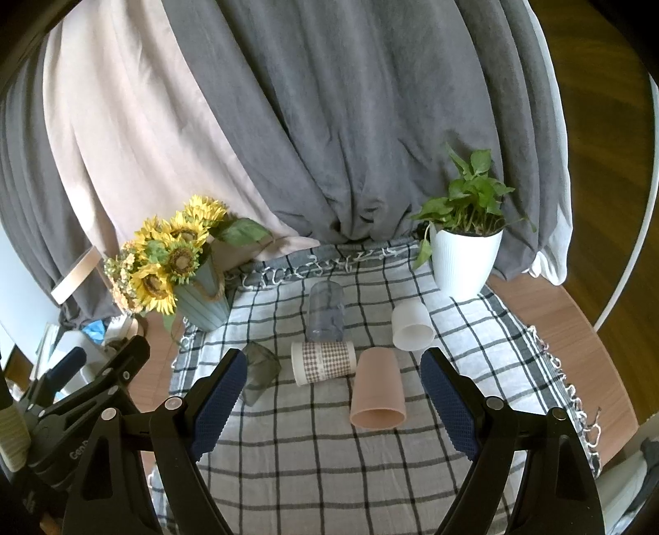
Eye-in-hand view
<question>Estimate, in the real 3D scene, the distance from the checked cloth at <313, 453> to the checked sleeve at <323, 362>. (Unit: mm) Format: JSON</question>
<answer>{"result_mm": 133}</answer>
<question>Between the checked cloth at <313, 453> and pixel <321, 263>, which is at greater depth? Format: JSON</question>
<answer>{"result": "pixel <321, 263>"}</answer>
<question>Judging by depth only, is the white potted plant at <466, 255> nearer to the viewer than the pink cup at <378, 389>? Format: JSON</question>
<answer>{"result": false}</answer>
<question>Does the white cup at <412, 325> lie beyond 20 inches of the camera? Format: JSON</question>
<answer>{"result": false}</answer>
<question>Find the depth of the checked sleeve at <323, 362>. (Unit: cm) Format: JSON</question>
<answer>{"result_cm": 34.4}</answer>
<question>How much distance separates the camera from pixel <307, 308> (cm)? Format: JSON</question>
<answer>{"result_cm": 50.4}</answer>
